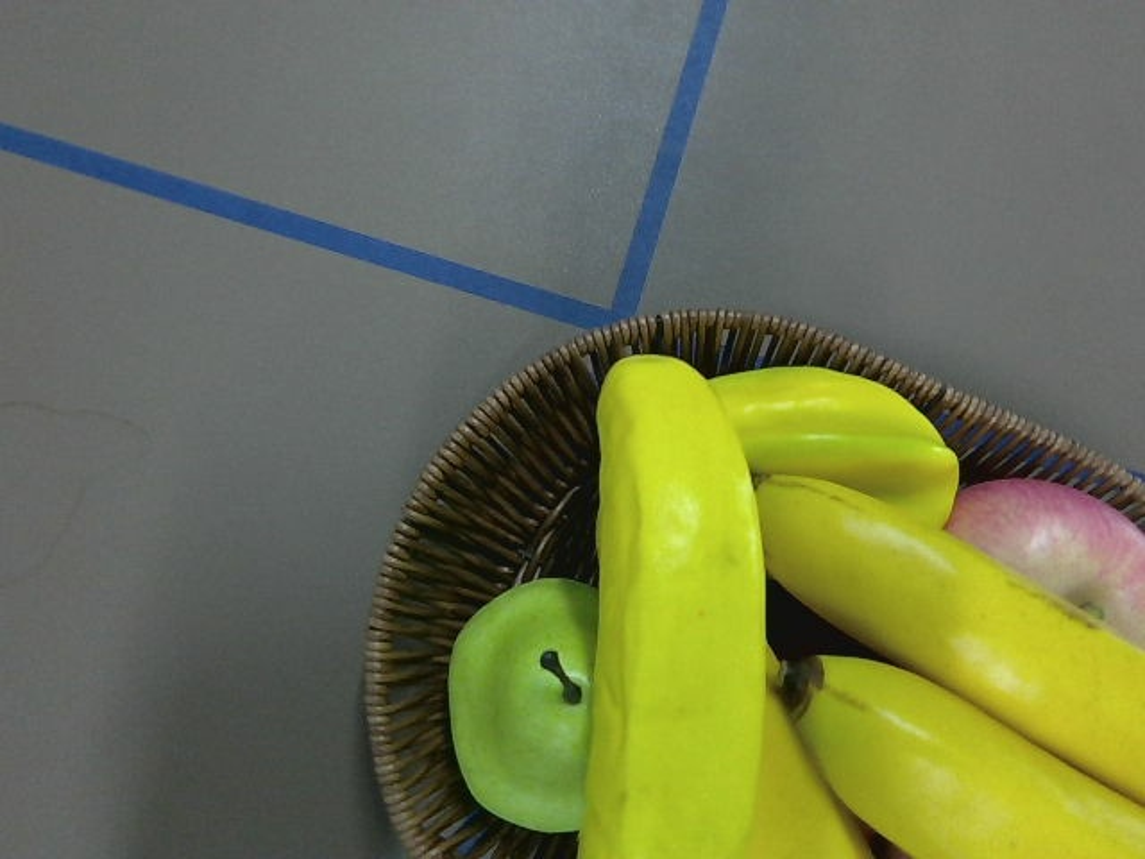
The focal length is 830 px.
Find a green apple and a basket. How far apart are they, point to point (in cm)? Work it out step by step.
Green apple: at (523, 654), depth ≈ 22.8 cm
Basket: at (498, 514), depth ≈ 29.5 cm
Offset in the image plane ≈ 3.4 cm
Depth offset = 29.5 - 22.8 = 6.7 cm
Straight-line distance = sqrt(offset in the image plane^2 + depth offset^2) = sqrt(3.4^2 + 6.7^2) = 7.5 cm
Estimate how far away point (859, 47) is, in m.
0.351
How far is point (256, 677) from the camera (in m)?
0.295
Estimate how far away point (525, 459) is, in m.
0.292
